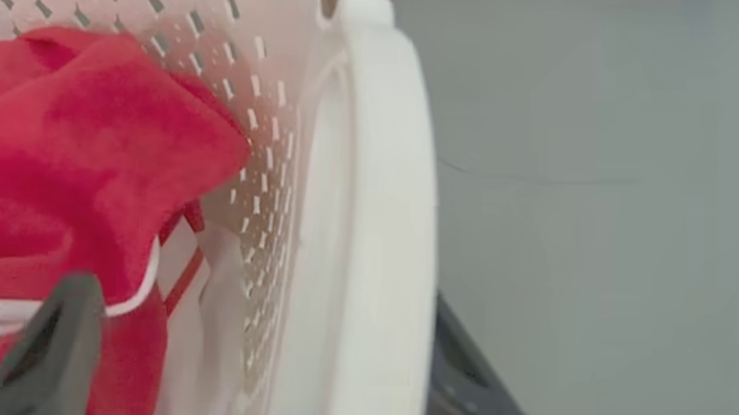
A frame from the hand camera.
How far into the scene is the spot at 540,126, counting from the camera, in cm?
25.0 centimeters
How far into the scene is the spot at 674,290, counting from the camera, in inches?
9.1 inches
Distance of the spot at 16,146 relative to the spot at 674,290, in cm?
19.1 centimeters
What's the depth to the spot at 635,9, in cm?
27.0 centimeters
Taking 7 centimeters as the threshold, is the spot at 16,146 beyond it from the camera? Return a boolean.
True
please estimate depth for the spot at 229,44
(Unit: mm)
159 millimeters
